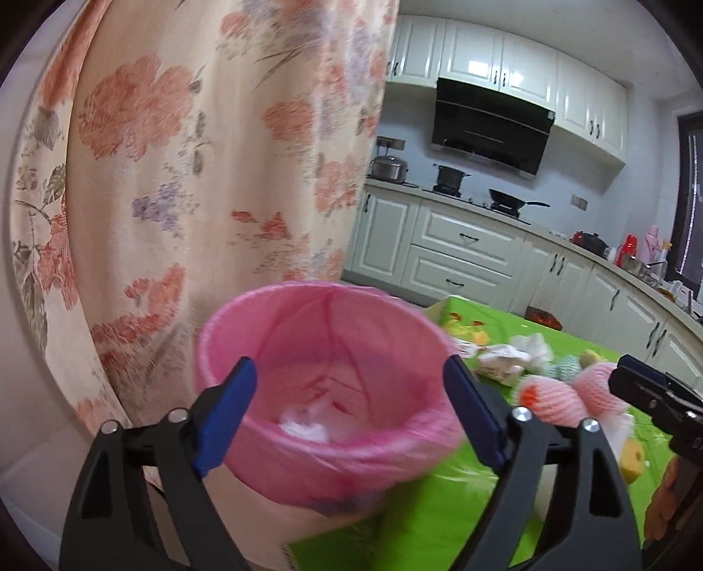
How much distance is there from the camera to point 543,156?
1614 mm

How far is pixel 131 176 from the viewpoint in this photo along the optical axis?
149 mm

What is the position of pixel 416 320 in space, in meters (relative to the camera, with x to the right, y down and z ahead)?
(0.075, 0.036, 0.301)

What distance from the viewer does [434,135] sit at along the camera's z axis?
182.8cm

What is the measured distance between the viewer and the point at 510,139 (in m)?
1.55

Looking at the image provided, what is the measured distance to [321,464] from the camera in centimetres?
12.9

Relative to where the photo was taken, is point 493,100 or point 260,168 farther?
point 493,100

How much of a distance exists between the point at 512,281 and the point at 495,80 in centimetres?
148.8

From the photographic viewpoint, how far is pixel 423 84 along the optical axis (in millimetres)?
1525

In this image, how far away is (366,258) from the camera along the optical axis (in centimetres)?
195.2

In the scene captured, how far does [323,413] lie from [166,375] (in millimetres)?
217

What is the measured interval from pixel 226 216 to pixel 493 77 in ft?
6.95

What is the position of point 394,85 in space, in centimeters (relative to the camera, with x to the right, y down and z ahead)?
(35.2, -163.2, 169.8)

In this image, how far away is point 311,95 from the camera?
30.6 centimetres

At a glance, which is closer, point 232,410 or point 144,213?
point 232,410

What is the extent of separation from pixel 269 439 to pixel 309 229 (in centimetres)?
36.1

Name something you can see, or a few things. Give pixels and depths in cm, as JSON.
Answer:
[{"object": "pink-lined bin", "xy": [325, 387], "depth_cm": 37.9}]

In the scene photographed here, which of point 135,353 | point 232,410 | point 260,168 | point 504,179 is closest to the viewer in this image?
point 232,410
